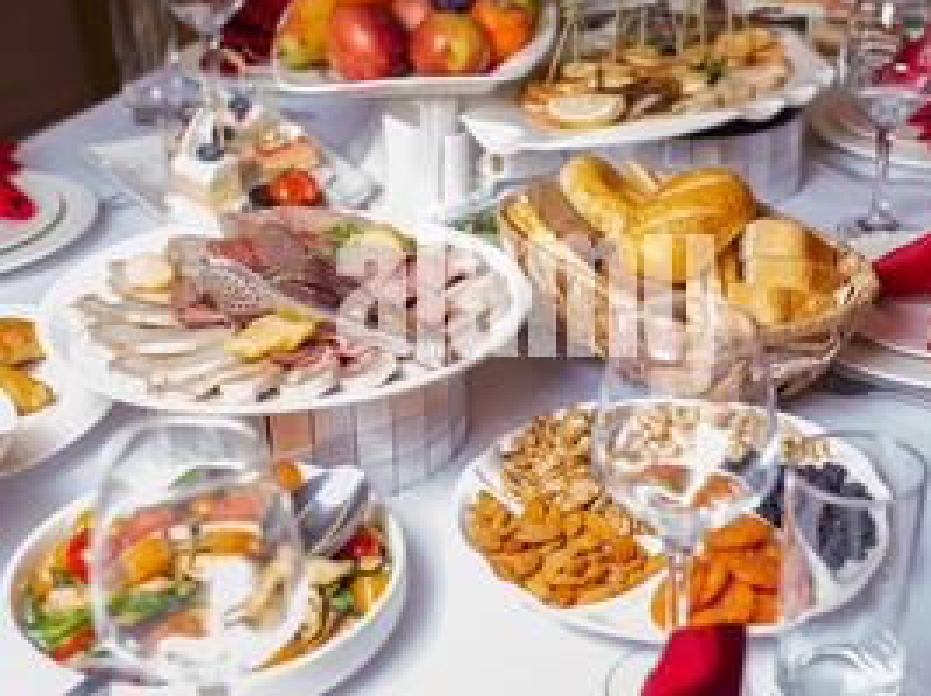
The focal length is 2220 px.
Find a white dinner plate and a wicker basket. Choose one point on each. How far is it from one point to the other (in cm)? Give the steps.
White dinner plate: pixel (288, 396), depth ≈ 135.3 cm
Wicker basket: pixel (596, 295), depth ≈ 146.1 cm
Offset in the image plane ≈ 20.2 cm
Depth offset = 146.1 − 135.3 = 10.8 cm
Straight-line distance = √(offset in the image plane² + depth offset²) = √(20.2² + 10.8²) = 22.9 cm
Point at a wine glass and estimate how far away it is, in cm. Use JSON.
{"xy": [197, 592], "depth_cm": 107.9}
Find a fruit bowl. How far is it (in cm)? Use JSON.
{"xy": [425, 82], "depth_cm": 172.7}
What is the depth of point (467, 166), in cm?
181.4
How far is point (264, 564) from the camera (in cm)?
108.2
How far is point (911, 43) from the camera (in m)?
1.735
